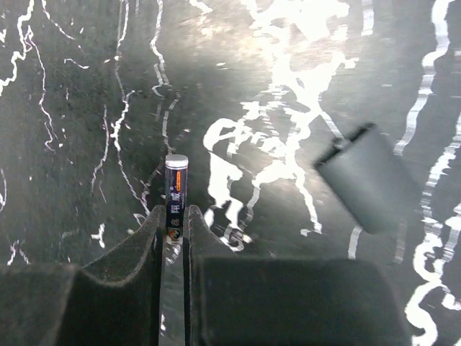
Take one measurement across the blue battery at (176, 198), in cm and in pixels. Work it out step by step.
Actual size ≈ 4.0 cm
Opposite edges: (176, 154), (176, 242)
Size in pixels = 242 - 154 = 88 px
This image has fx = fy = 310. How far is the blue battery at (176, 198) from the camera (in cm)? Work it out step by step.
Distance from the camera = focal length × actual size / size in pixels = 310 × 4.0 / 88 = 14.1 cm
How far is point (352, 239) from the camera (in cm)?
19.0
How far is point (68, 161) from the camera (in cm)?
18.2
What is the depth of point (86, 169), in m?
0.183
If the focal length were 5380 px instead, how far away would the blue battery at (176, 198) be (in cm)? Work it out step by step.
Distance from the camera = focal length × actual size / size in pixels = 5380 × 4.0 / 88 = 244.5 cm
